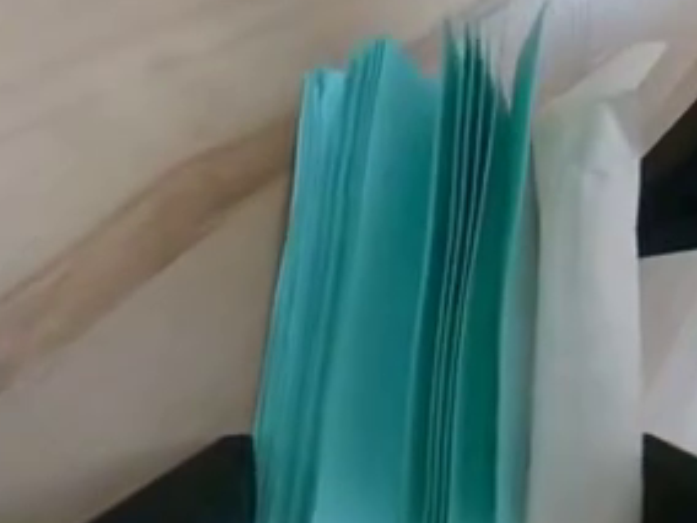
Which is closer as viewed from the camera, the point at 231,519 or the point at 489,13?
the point at 231,519

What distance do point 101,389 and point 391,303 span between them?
0.044 meters

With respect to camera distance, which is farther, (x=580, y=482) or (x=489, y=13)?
(x=489, y=13)

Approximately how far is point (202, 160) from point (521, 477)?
0.208 ft

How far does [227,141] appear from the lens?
0.118 metres

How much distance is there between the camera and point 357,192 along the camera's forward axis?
124mm

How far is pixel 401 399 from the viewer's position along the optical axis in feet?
0.381

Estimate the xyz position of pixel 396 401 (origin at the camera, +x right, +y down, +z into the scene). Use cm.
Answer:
(0.7, 2.1, 11.6)

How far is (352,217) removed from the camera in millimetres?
122

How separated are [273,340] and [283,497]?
23mm

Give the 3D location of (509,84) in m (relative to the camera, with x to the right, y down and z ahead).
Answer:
(0.034, -0.037, 0.168)

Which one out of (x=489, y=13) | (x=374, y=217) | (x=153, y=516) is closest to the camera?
(x=153, y=516)

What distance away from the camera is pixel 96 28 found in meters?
0.107

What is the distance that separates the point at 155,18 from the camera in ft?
0.373

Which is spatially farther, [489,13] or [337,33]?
[489,13]

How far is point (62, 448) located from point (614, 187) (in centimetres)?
8.4

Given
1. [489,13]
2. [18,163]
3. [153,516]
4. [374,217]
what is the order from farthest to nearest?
[489,13] > [374,217] > [18,163] > [153,516]

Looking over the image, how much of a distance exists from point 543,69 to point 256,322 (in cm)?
9.9

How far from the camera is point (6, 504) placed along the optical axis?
8.9 cm

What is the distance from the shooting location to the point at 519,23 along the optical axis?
175 millimetres

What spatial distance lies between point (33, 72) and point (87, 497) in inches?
2.08

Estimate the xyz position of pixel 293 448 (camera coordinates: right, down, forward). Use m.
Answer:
(-0.008, 0.026, 0.110)

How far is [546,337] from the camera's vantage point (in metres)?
0.109
